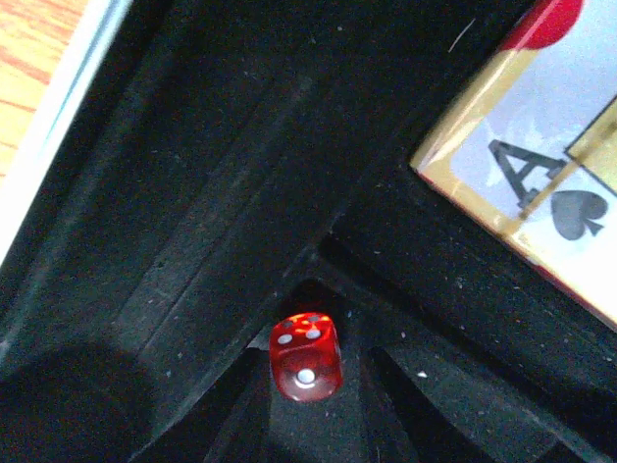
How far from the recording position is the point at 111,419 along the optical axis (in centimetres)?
11.1

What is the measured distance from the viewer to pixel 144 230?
9.3 centimetres

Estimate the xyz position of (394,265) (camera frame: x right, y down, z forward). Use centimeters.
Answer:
(2.2, 0.8, 9.7)

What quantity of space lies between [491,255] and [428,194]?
24 mm

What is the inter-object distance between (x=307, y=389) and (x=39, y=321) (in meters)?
0.07

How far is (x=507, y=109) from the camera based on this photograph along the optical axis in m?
0.07

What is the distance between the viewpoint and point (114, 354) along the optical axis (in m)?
0.11

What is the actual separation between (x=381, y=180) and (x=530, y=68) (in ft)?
0.11

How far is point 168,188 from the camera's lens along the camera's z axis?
0.09 m

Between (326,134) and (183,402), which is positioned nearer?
(326,134)

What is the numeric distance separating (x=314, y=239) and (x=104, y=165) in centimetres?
5.0

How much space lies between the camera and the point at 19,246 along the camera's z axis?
0.271ft

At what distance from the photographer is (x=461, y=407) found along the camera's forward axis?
0.11m

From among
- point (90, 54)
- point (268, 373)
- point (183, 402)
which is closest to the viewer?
point (90, 54)

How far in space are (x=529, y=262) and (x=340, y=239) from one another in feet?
0.14

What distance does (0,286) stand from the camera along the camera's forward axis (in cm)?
8.5

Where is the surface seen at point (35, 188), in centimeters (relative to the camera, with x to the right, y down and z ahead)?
(-5.5, -0.9, 7.7)

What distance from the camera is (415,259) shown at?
0.312 feet

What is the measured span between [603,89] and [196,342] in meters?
0.11

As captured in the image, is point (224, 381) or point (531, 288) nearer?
point (224, 381)

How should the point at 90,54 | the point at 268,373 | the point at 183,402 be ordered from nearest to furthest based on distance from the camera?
the point at 90,54
the point at 268,373
the point at 183,402

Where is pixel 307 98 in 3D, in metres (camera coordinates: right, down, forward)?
(0.000, -0.028, 0.082)
